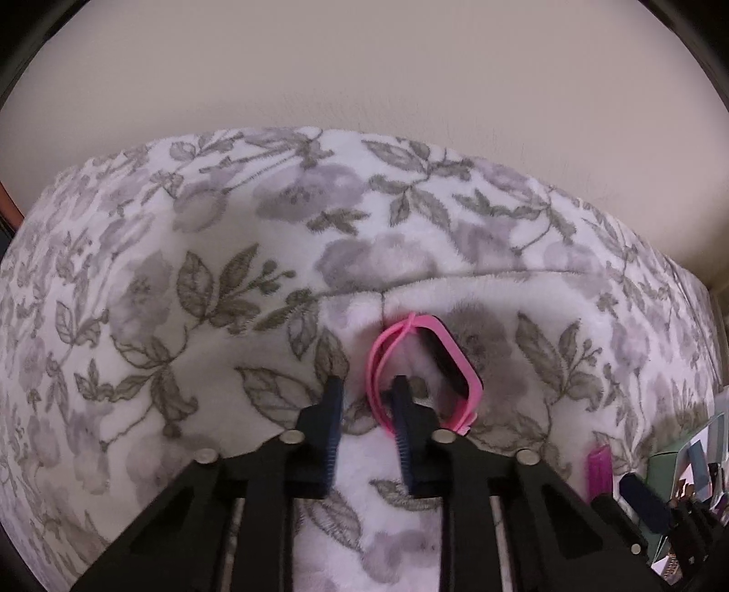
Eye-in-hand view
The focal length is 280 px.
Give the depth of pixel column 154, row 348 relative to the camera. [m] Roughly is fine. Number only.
0.13
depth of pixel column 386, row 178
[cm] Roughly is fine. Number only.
19
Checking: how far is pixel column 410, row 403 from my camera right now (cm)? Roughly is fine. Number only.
10
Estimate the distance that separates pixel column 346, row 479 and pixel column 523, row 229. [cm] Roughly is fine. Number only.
20
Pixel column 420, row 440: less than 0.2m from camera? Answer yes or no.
Yes
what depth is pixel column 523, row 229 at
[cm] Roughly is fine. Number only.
18
